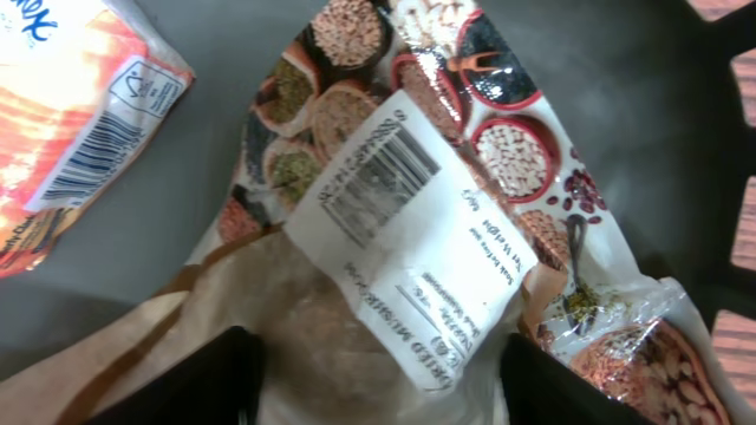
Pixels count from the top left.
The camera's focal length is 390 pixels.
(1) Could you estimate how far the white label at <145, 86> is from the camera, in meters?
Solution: 0.091
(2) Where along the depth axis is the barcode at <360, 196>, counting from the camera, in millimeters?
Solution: 80
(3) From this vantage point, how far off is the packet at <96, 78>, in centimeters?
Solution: 8.3
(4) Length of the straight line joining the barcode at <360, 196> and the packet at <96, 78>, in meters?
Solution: 0.064
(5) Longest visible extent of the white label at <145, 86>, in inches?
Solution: 1.7
